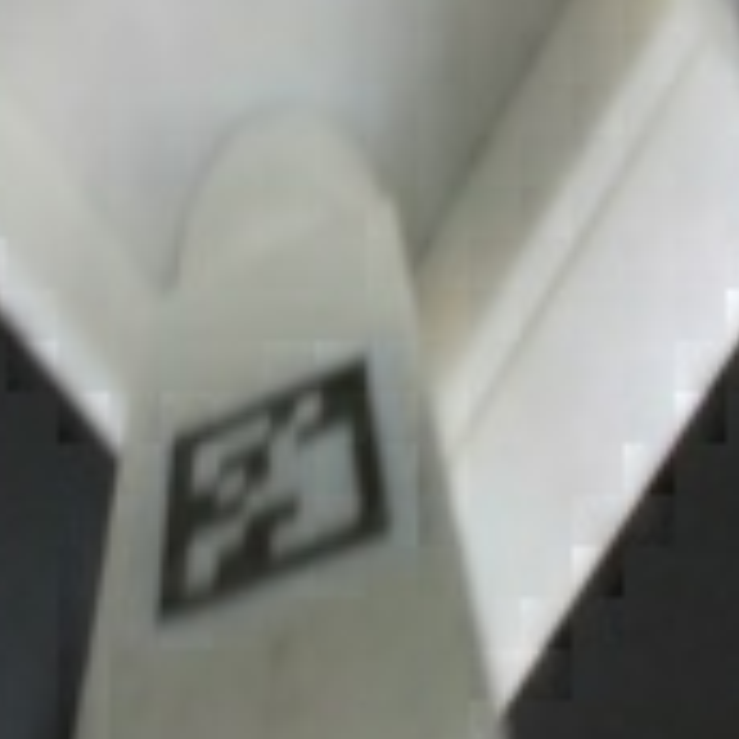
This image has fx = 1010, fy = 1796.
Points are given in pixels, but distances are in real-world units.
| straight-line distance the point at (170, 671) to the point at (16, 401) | 0.085m |
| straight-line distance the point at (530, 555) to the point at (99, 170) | 0.067m |
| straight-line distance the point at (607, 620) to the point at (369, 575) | 0.104m |
